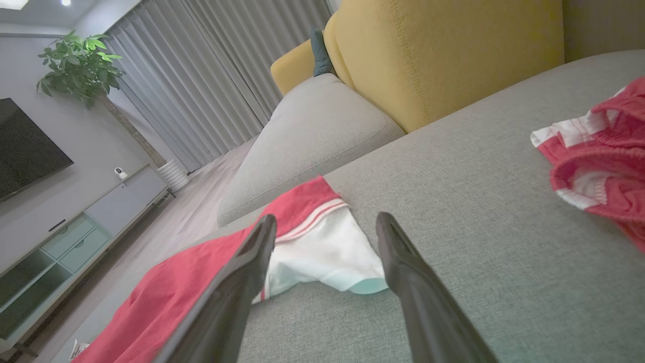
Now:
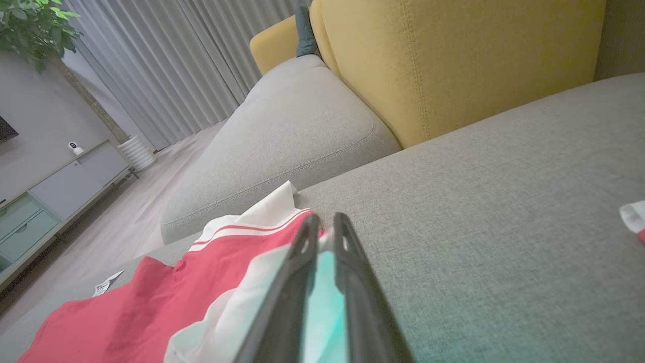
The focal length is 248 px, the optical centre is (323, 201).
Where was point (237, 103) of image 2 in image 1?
[260, 123]
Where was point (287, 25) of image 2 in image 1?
[303, 49]
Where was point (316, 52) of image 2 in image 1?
[331, 70]
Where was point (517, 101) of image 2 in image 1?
[497, 90]
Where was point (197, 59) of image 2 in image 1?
[223, 87]
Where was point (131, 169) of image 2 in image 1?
[168, 190]
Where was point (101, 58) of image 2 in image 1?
[139, 93]
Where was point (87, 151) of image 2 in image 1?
[132, 175]
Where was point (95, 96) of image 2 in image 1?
[136, 126]
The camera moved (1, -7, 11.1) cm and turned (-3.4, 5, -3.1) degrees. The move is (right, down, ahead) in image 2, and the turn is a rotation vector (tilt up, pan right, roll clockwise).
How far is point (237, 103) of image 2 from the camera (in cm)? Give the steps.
Same point in image 1: (260, 123)
Lens distortion: small
With the camera's turn undone = (260, 123) rotated by (3.4, -5, 3.1) degrees = (240, 100)
Shift in x = 240 − 237 = 3 px, too small to triangulate
Depth ≈ 340.9 cm
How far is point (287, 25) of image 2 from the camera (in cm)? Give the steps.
Same point in image 1: (303, 49)
Lens distortion: small
With the camera's turn undone = (303, 49) rotated by (3.4, -5, 3.1) degrees = (289, 25)
Shift in x = 289 − 287 = 2 px, too small to triangulate
Depth ≈ 217.3 cm
